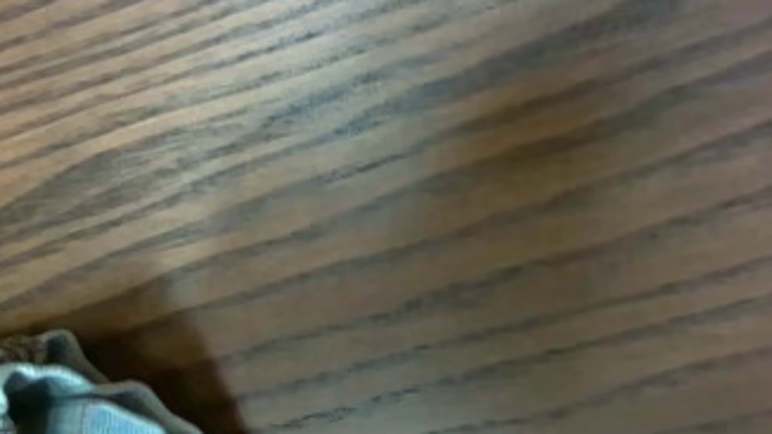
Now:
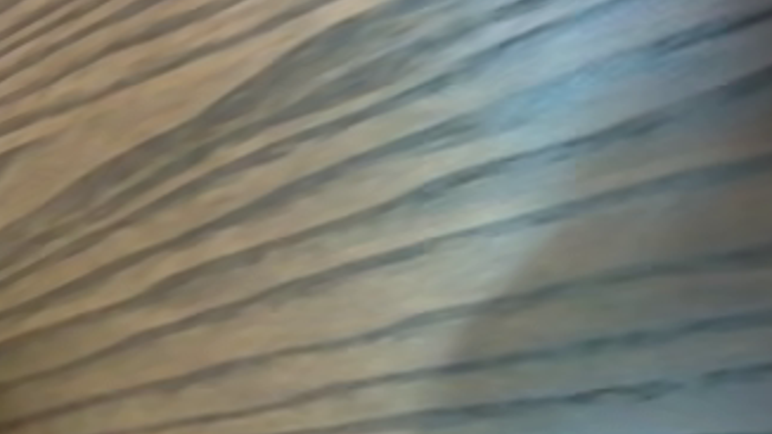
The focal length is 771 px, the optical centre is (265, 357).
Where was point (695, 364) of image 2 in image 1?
[362, 393]
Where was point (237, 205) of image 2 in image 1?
[20, 290]
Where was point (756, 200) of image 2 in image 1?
[384, 280]
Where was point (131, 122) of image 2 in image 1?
out of view
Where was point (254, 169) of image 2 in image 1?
[34, 261]
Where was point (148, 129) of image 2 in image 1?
out of view
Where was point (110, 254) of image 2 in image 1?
out of view
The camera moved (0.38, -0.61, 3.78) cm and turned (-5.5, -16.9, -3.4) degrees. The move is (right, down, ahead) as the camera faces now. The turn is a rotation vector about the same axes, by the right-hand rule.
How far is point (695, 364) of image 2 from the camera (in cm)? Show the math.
Match in image 1: (362, 393)
Lens distortion: small
Corrected for the turn = (362, 393) rotated by (5.5, 16.9, 3.4) degrees = (609, 332)
Disparity in x = 609 - 695 = -86 px
Pixels from centre = 609 - 265 = 344 px
Depth = (focal length * move right - pixels from centre * move ahead) / disparity = (771 * 0.38 - 344 * 3.78) / (-86) = (292.98 - 1300.32) / (-86) = -1007.34 / (-86) = 11.7 cm
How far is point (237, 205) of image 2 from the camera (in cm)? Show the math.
Match in image 1: (20, 290)
Lens distortion: small
Corrected for the turn = (20, 290) rotated by (5.5, 16.9, 3.4) degrees = (260, 212)
Disparity in x = 260 - 237 = 23 px
Pixels from centre = 260 - 265 = -5 px
Depth = (focal length * move right - pixels from centre * move ahead) / disparity = (771 * 0.38 - (-5) * 3.78) / 23 = (292.98 - (-18.9)) / 23 = 311.88 / 23 = 13.6 cm
